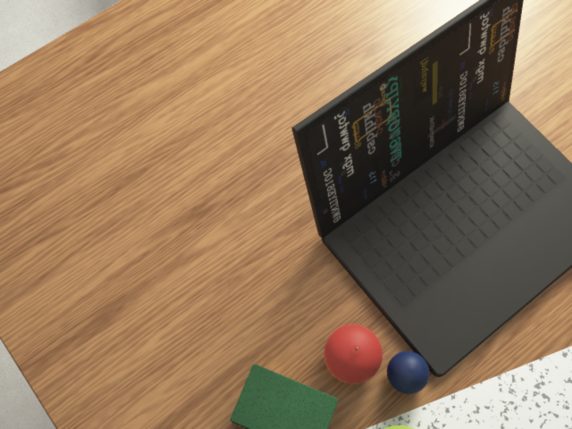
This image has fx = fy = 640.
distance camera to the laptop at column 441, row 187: 77.6 centimetres.
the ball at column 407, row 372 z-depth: 66.6 centimetres.
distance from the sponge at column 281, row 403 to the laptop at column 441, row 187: 32.0 centimetres.
